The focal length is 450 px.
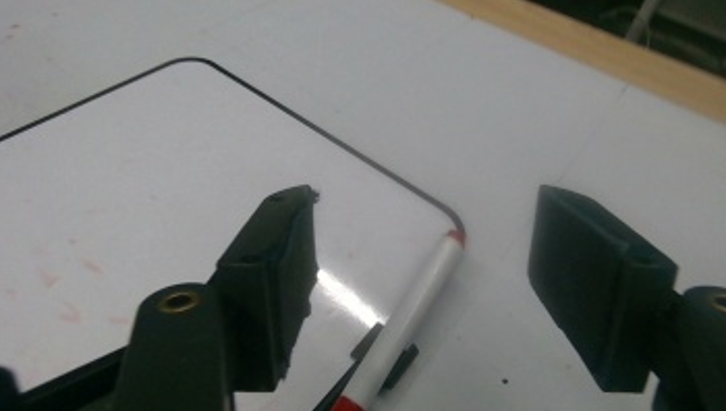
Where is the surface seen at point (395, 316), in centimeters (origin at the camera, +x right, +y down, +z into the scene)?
(1.2, 4.2, 16.9)

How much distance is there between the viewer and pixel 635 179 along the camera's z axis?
0.23 metres

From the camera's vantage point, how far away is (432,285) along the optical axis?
0.595 feet

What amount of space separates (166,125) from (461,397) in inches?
7.49

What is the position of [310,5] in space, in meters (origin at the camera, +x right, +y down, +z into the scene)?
(-0.038, -0.147, 0.333)

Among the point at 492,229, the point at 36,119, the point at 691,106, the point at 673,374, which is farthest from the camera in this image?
the point at 691,106

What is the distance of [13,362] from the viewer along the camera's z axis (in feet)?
0.51

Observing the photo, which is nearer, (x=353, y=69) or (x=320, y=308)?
(x=320, y=308)

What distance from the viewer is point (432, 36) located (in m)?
0.31

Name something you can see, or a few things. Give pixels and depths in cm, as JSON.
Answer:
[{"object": "marker", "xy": [411, 322], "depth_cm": 16.8}]

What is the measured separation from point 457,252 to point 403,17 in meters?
0.21

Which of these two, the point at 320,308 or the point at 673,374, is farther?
the point at 320,308

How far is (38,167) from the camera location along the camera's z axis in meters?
0.21

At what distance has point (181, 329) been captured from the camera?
0.06 metres

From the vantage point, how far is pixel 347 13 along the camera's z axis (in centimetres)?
32.7

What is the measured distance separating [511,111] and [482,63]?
0.05 metres

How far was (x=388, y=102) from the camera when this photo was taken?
0.863ft

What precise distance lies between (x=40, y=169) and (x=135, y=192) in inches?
1.89
